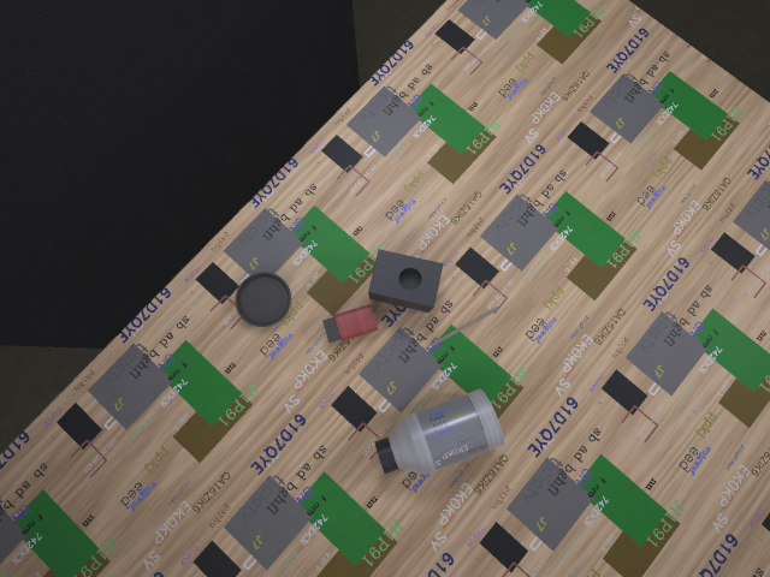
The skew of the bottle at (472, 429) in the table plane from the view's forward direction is 70°.
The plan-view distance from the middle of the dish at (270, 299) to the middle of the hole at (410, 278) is 148 mm.
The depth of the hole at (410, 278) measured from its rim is 13 mm.
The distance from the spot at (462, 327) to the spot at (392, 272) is 98 mm.
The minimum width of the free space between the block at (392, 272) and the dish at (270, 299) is 80 mm.
